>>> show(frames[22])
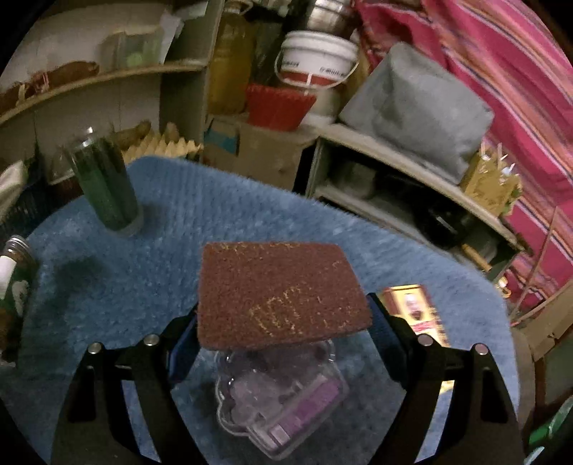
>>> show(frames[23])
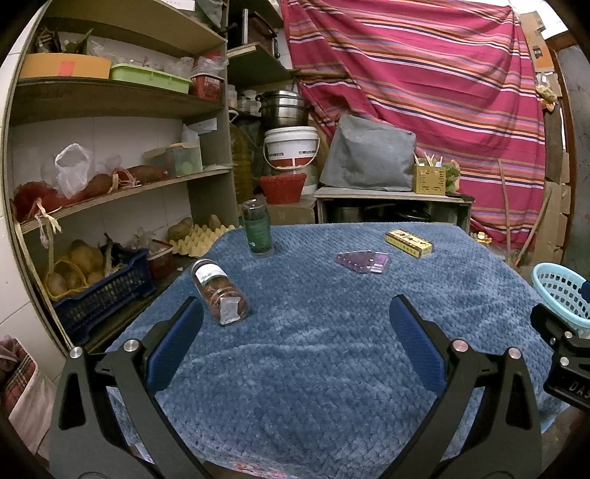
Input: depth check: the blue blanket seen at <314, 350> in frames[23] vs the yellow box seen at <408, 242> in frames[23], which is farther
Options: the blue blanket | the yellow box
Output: the yellow box
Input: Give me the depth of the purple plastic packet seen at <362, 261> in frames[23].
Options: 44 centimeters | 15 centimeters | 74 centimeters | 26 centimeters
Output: 44 centimeters
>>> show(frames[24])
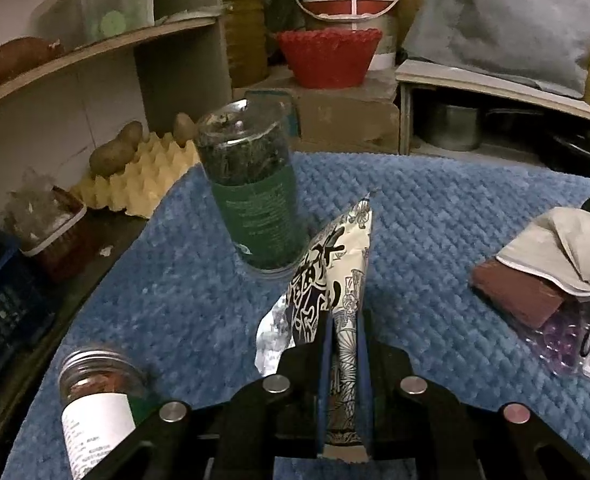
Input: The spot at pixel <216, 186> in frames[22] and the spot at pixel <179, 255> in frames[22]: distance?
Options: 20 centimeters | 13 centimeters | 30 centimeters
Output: 13 centimeters
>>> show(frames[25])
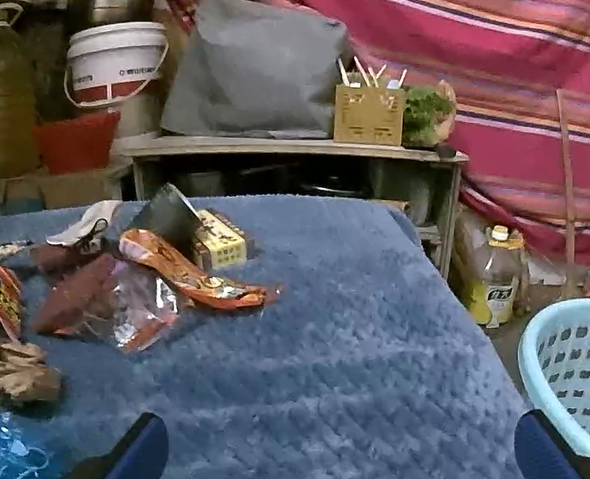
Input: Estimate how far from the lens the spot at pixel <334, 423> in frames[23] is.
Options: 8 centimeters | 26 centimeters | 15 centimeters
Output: 15 centimeters
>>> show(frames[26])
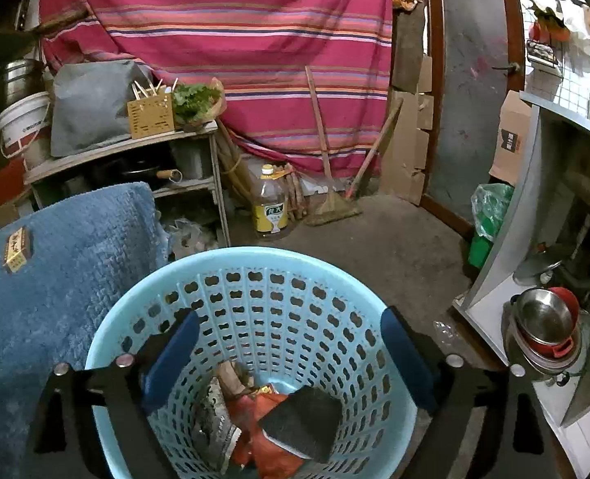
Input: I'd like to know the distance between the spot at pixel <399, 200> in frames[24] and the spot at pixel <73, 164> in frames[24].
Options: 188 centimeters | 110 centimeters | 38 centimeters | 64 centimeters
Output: 64 centimeters
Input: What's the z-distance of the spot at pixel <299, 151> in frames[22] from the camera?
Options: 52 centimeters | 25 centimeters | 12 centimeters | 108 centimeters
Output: 52 centimeters
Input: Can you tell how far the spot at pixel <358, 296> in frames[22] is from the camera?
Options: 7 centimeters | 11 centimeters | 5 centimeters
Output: 11 centimeters
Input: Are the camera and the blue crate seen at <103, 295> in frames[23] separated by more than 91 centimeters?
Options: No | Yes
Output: No
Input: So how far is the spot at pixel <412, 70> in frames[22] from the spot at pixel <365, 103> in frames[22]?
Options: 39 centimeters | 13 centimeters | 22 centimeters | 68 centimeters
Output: 22 centimeters
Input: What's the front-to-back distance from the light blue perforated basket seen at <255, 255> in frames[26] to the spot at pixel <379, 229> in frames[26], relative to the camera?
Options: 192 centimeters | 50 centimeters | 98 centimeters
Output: 98 centimeters
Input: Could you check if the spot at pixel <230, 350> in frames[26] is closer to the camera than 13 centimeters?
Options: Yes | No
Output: No
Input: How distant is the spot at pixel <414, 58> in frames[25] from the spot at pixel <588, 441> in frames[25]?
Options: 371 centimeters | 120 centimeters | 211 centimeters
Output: 120 centimeters
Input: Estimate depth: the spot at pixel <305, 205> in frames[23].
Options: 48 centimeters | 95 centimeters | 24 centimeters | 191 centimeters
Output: 95 centimeters
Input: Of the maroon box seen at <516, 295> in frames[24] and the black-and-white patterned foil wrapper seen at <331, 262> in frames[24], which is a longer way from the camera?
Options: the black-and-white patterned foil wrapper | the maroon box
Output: the maroon box
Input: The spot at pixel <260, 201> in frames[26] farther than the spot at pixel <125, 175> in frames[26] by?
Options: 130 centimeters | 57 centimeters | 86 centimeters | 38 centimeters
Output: 38 centimeters
